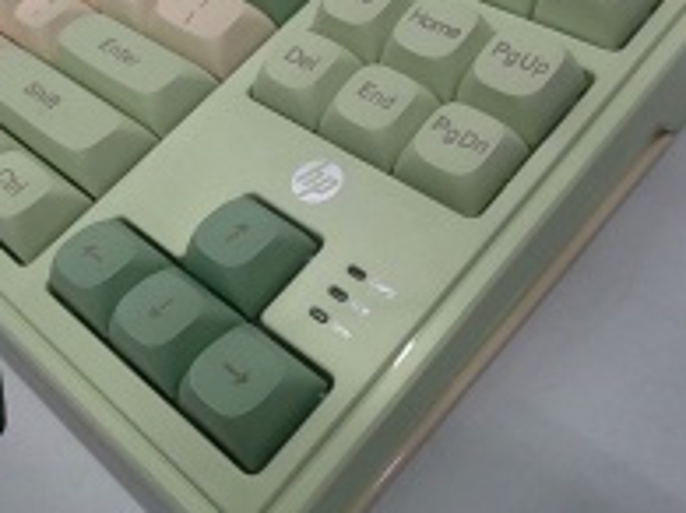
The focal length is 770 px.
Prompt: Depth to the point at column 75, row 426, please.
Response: 14.3cm

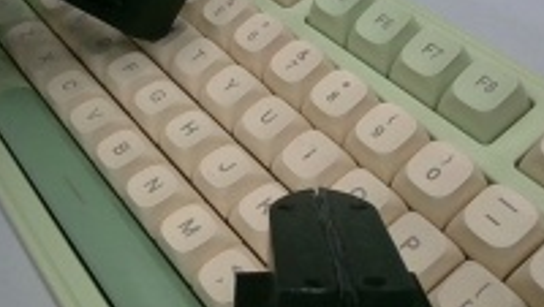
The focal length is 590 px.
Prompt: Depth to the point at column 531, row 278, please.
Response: 13.0cm

